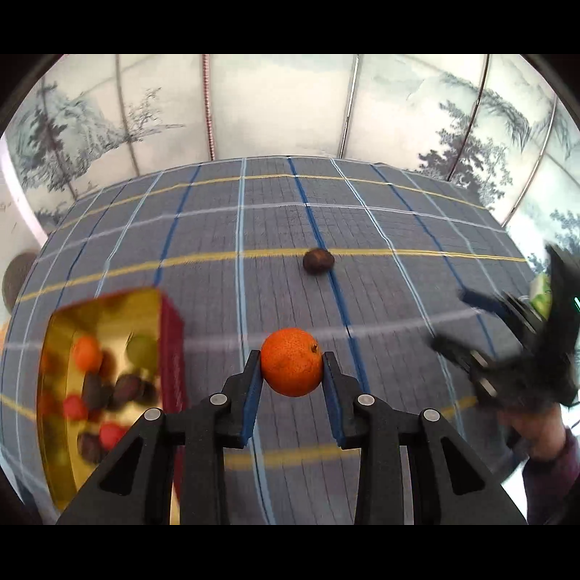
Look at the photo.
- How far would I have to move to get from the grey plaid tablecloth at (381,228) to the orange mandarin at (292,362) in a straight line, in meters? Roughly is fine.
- 0.29 m.
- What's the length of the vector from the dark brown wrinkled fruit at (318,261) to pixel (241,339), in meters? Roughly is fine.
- 0.11 m.
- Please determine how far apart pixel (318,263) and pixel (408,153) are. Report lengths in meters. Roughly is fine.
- 0.81 m.
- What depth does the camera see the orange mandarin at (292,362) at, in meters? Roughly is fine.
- 0.10 m.
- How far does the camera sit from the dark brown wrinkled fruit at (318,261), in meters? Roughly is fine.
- 0.24 m.
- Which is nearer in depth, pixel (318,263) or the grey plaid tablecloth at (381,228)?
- Pixel (318,263).
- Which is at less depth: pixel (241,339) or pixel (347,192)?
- Pixel (241,339).
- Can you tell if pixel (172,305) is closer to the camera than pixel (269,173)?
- Yep.
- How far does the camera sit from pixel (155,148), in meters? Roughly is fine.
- 0.66 m.
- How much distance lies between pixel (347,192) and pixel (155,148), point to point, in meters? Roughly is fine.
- 0.87 m.
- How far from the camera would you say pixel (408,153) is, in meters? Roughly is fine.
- 0.65 m.
